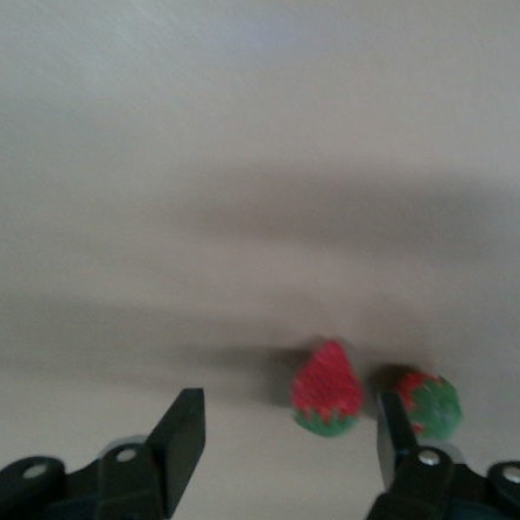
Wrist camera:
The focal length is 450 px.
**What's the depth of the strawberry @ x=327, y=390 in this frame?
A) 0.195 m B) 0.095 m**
A)

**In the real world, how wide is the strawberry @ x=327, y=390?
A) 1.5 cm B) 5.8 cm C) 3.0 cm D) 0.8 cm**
C)

